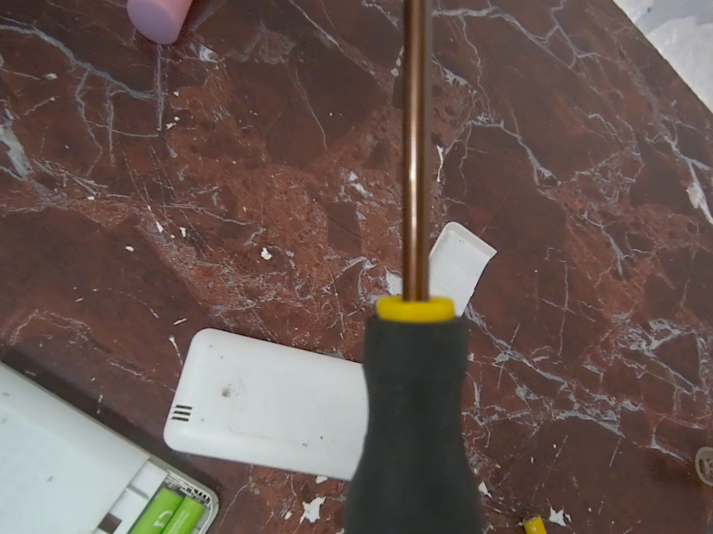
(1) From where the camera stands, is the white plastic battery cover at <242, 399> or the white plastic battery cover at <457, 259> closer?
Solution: The white plastic battery cover at <242, 399>
